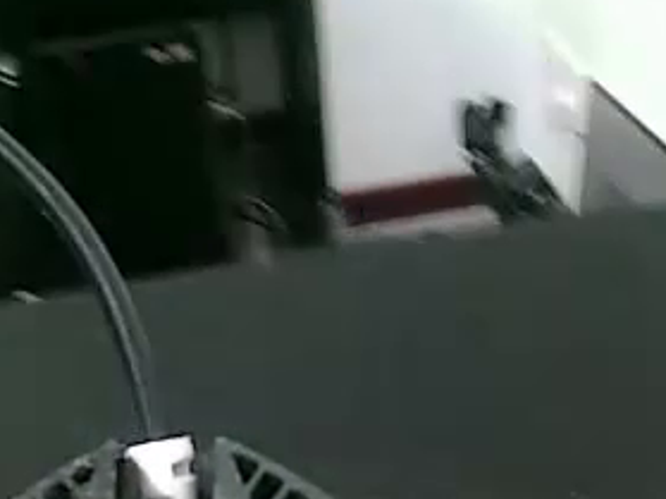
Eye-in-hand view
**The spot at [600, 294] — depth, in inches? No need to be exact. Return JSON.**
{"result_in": 12}

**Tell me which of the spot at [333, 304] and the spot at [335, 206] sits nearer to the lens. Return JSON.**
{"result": "spot at [333, 304]"}

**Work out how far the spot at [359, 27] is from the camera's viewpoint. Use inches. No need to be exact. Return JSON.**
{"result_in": 55}

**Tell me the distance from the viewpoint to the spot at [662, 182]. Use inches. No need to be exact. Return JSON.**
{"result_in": 46}

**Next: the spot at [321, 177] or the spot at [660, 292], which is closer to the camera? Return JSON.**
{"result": "spot at [660, 292]"}

